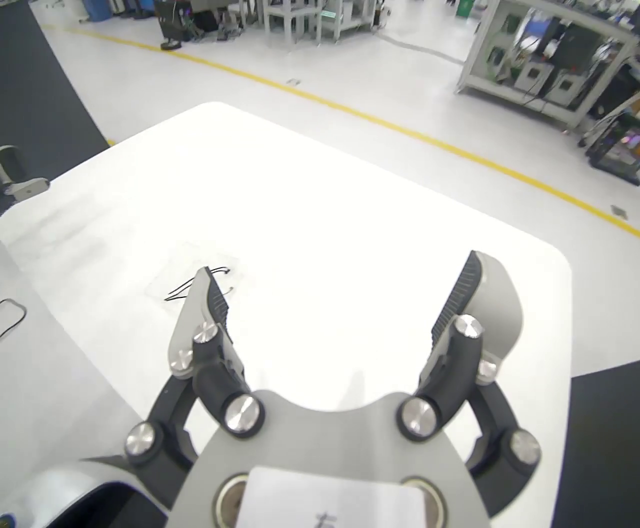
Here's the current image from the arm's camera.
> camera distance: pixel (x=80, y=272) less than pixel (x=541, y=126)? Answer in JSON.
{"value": true}
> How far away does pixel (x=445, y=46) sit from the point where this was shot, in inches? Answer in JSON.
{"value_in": 139.0}
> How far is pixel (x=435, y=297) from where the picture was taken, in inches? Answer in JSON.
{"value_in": 15.1}
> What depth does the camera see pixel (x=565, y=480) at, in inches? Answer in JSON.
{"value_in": 10.2}
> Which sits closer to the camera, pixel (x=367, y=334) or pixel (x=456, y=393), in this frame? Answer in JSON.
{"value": "pixel (x=456, y=393)"}
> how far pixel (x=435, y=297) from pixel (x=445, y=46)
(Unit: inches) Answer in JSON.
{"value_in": 186.9}
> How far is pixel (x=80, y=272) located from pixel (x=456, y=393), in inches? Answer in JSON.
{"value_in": 20.4}
